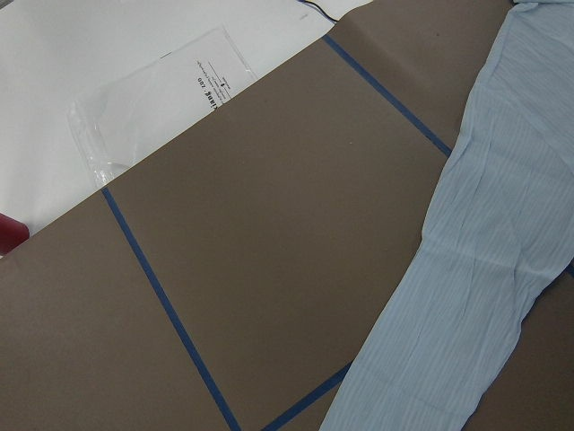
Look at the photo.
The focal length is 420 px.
From the viewpoint of this photo, the point at [328, 319] is 487 millimetres away.
The distance between the lens and the point at [315, 354] is 476 millimetres.
In this photo, of the point at [503, 400] and the point at [204, 245], the more distant one is the point at [204, 245].
Measured in 3D, the distance from the point at [117, 370] to the point at [328, 319] is 267 millimetres.
The distance from the camera to the point at [320, 211] is 536 millimetres.
The camera sees the point at [51, 296] at a depth of 562 millimetres.
